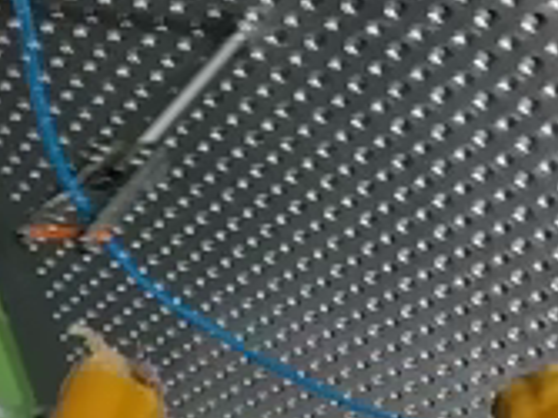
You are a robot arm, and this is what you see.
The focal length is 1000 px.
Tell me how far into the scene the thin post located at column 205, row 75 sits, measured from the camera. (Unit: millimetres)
The depth is 450 mm.
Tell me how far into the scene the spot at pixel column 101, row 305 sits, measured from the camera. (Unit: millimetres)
The depth is 657 mm.
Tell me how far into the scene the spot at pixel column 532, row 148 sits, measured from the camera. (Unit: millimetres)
The depth is 455 mm.
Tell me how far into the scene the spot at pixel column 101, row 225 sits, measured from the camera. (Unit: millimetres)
The depth is 364 mm.
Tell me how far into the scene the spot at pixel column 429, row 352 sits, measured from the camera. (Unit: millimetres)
The depth is 563 mm.
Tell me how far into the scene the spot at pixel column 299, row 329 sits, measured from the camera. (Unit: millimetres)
The depth is 595 mm.
